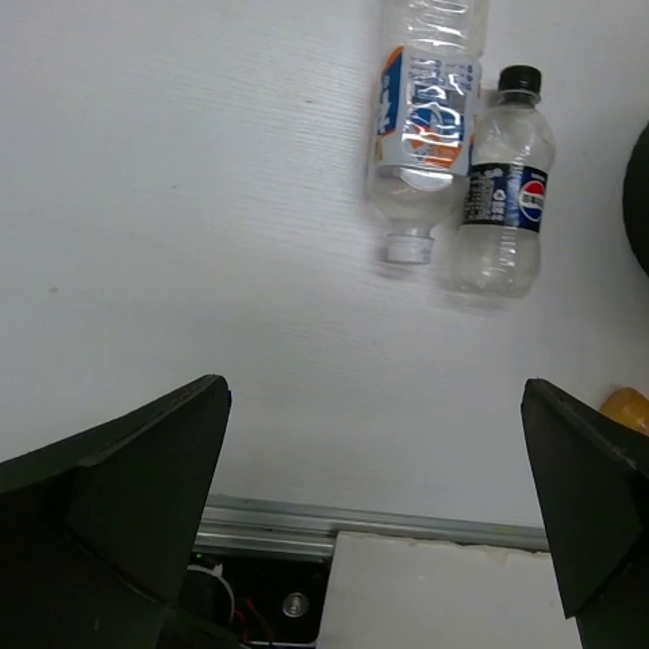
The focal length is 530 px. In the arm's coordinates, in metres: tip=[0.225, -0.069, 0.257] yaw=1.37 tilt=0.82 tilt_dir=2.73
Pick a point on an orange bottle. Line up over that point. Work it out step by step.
Orange bottle: pixel (628, 406)
Where the gripper would land: (315, 322)
Offset right in the picture ≈ 0.235 m
Offset up in the picture ≈ -0.067 m
Picture right, in the arm's axes = (cos(yaw), sin(yaw)) = (cos(1.37), sin(1.37)) = (0.199, 0.980)
Picture up, in the arm's axes = (-sin(yaw), cos(yaw)) = (-0.980, 0.199)
Move = offset right × picture right + offset up × picture up = 0.235 × (0.199, 0.980) + (-0.067) × (-0.980, 0.199) = (0.112, 0.217) m
Target = tip + move = (0.225, -0.069) + (0.112, 0.217) = (0.337, 0.148) m
Distance to move = √(0.112² + 0.217²) = 0.244 m
Lined up before the move (within 0.02 m)? 0.244 ≥ 0.02, so no
